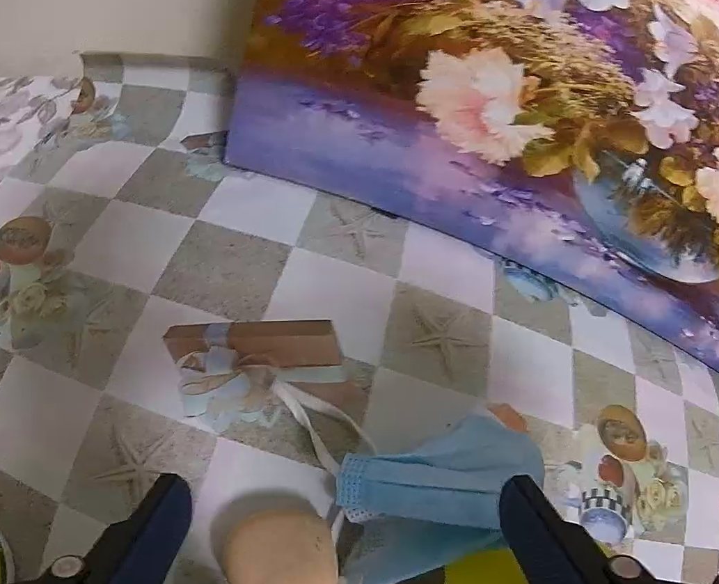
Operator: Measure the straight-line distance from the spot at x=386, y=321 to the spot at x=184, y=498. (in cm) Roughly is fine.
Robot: 17 centimeters.
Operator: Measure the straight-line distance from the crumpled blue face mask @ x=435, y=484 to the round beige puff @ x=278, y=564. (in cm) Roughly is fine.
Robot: 7 centimeters.
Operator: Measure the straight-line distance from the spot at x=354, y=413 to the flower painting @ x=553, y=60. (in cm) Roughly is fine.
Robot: 24 centimeters.
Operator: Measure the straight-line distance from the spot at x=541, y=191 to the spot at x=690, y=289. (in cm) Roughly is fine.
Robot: 16 centimeters.
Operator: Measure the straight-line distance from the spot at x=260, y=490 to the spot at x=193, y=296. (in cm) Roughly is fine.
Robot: 11 centimeters.
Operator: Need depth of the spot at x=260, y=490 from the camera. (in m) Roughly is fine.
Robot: 0.18 meters.
